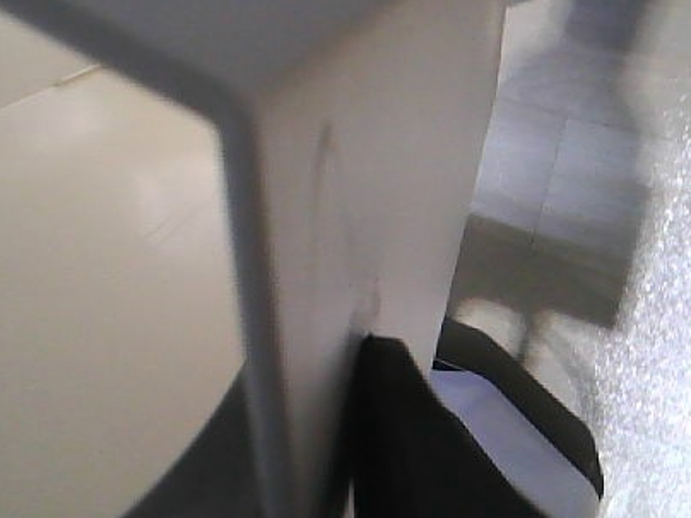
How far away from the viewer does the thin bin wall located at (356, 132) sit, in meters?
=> That's 0.102 m.
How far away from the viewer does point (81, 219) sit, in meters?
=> That's 0.412 m.
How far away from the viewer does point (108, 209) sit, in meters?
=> That's 0.426 m.
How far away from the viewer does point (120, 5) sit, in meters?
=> That's 0.084 m.
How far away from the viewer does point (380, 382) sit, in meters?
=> That's 0.104 m.
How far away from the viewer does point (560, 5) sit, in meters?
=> That's 0.745 m.
